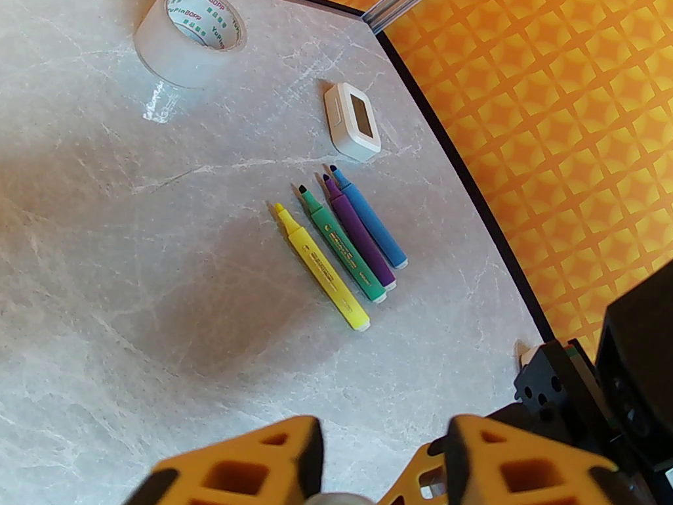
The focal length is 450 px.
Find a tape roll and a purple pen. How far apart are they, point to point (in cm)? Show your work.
Tape roll: at (173, 26), depth ≈ 28.4 cm
Purple pen: at (339, 201), depth ≈ 40.3 cm
Difference across the image ≈ 17.7 cm
Depth difference = 40.3 − 28.4 = 11.9 cm
Straight-line distance = √(difference across the image² + depth difference²) = √(17.7² + 11.9²) = 21.3 cm
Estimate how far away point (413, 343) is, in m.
0.408
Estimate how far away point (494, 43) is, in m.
0.695
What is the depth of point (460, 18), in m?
0.712
